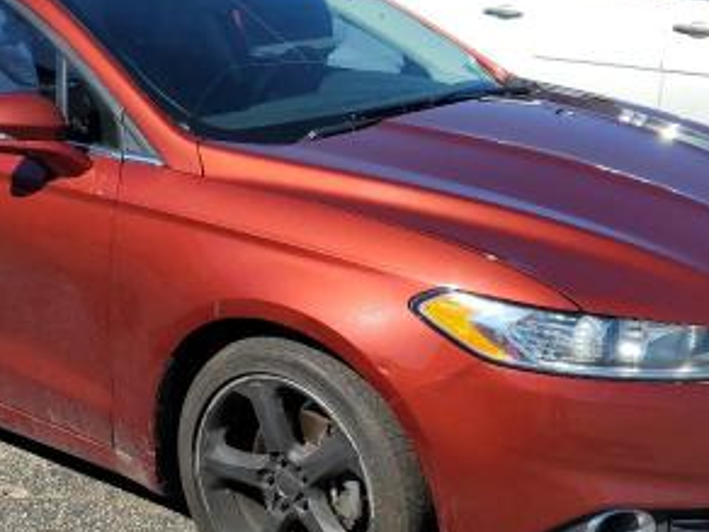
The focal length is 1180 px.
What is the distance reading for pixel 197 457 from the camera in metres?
2.91

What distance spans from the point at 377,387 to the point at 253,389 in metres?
0.36

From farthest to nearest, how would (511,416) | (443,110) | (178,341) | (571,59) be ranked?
1. (571,59)
2. (443,110)
3. (178,341)
4. (511,416)

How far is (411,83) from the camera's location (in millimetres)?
3646

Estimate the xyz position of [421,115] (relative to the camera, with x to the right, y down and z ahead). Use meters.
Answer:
(0.19, -0.42, 3.34)

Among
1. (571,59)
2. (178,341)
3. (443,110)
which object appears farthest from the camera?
(571,59)

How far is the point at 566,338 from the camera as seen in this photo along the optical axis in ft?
7.94

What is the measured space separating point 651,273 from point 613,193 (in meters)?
0.39

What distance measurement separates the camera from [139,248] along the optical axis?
113 inches

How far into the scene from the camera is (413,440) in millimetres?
2515

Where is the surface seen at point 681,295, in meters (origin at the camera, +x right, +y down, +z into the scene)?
(0.68, 0.06, 2.49)

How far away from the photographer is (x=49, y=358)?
3.17 metres

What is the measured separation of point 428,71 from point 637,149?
83 cm

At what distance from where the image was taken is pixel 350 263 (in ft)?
8.38

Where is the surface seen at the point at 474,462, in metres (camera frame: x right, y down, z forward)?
(0.25, 0.41, 2.45)

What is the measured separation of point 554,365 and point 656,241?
44 centimetres

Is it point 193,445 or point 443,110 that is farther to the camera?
point 443,110

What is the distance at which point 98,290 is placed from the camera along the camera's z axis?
118 inches

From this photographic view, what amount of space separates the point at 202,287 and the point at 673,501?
114 cm

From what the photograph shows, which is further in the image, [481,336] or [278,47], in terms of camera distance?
[278,47]

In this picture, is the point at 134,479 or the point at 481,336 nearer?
the point at 481,336

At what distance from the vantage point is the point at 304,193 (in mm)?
2727

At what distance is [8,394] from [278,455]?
3.19 feet
